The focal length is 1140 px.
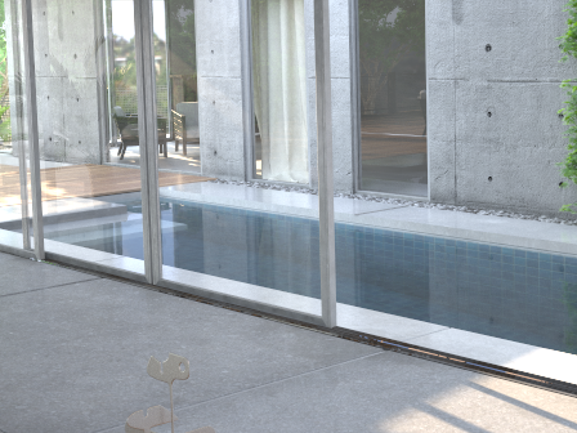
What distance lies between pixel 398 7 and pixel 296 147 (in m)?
5.29

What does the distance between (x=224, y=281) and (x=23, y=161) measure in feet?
8.40

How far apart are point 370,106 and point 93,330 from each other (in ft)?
19.6

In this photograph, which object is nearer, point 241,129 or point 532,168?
point 241,129

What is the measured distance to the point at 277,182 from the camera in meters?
6.98

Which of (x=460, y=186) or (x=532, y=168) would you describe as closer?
(x=532, y=168)

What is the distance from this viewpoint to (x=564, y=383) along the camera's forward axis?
5.58m

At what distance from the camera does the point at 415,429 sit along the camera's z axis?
5.02 m

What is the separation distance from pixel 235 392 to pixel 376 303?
2.21 metres

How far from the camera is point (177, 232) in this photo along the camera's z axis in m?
7.84

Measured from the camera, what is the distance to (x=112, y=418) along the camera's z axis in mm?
5269

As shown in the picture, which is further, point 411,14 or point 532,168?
point 411,14

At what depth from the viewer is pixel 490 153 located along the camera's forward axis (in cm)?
1095

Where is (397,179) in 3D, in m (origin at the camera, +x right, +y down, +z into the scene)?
(1.14, -0.39, 12.00)

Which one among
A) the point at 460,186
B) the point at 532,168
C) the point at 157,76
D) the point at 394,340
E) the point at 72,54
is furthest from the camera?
the point at 460,186

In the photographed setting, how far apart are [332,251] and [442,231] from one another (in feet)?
12.0

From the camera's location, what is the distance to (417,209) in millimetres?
11226

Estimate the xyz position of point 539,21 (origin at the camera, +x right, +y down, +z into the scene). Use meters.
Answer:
(2.27, -1.77, 10.33)

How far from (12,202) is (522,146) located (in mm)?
4661

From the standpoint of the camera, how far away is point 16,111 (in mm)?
9177

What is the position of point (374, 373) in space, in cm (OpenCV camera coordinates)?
(44, 80, 587)

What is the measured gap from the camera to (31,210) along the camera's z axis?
9175mm

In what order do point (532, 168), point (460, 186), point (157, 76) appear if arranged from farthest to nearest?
1. point (460, 186)
2. point (532, 168)
3. point (157, 76)
